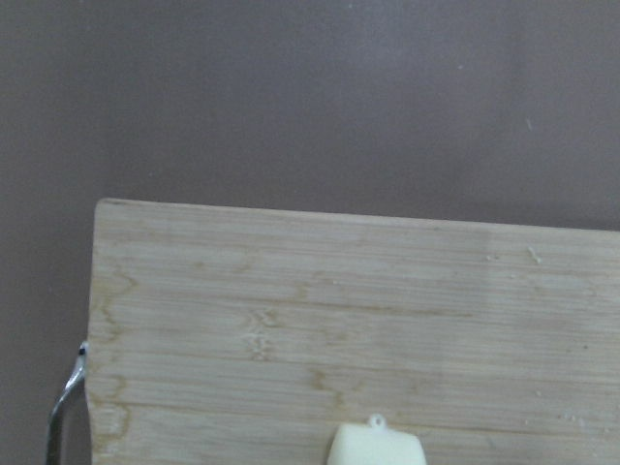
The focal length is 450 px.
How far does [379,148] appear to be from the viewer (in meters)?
0.205

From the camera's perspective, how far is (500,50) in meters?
0.206

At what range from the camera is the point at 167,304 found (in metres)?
0.186

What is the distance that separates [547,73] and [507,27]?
0.028m

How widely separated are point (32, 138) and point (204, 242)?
98mm

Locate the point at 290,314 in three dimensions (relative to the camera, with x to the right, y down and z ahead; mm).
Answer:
(-9, 35, 186)

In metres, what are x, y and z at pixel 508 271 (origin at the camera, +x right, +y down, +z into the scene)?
(0.083, 0.017, 0.188)

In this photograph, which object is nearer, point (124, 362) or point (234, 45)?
point (124, 362)

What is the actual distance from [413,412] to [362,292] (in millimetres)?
54

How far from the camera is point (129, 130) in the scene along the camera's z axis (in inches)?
8.08

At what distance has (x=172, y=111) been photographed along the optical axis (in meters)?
0.205

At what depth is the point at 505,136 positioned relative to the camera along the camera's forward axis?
0.206 meters

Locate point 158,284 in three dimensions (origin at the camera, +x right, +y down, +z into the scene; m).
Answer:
(-0.063, 0.022, 0.186)

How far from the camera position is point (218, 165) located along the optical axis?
205mm

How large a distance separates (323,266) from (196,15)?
5.09 inches

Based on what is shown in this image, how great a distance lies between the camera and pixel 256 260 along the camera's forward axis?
0.186 meters

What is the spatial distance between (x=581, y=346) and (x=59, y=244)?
23.4cm

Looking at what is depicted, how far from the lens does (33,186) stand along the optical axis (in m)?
0.205

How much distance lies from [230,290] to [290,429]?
0.205 feet
